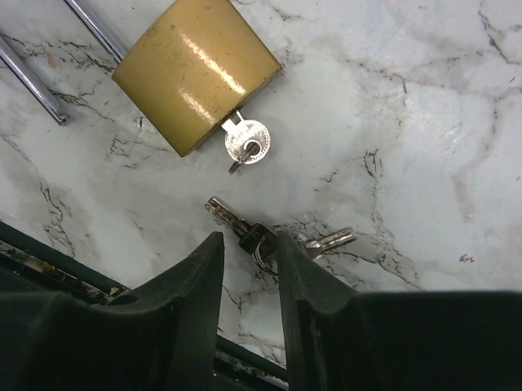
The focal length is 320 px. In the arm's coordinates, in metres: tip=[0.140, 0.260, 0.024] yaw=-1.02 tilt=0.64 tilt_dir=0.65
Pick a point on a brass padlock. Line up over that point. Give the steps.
Brass padlock: pixel (194, 67)
Spot straight below the gripper: (252, 233)
Offset right in the image ≈ -0.019 m
Offset up in the image ≈ 0.074 m
Image right, in the arm's axes = (cos(yaw), sin(yaw)) = (cos(-1.02), sin(-1.02)) = (0.523, -0.852)
Image up, in the arm's axes = (-sin(yaw), cos(yaw)) = (0.852, 0.523)
Move = offset right · image right + offset up · image up = -0.019 · (0.523, -0.852) + 0.074 · (0.852, 0.523) = (0.053, 0.055) m
Goal = tip + move = (0.140, 0.260) + (0.053, 0.055) = (0.193, 0.315) m
Distance to move = √(0.053² + 0.055²) = 0.076 m
Lined up already (within 0.02 m)? 0.076 ≥ 0.02, so no
